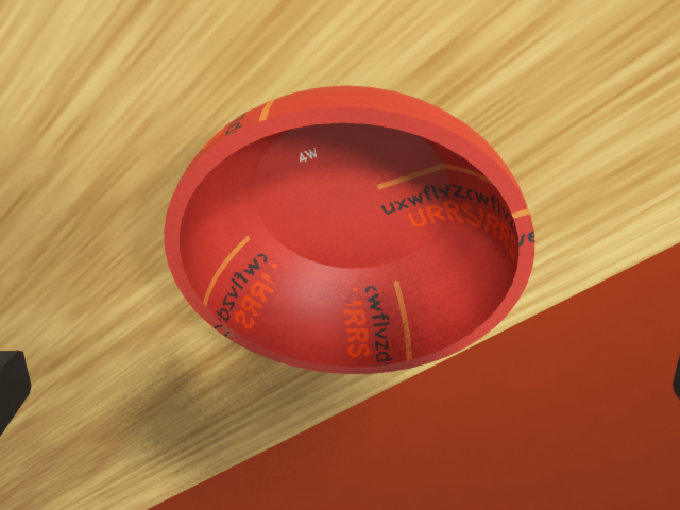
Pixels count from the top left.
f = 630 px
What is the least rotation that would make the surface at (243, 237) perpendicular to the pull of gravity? 47 deg.
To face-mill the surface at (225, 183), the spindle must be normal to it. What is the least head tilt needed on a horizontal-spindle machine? 41 deg.
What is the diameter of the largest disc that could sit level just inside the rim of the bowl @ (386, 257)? 7.7 cm.
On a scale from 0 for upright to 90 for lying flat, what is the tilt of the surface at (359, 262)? 89 deg.
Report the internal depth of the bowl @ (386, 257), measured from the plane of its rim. 2.5 cm.
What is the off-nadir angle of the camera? 44 deg.
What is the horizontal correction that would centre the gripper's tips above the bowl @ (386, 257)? 2.4 cm.
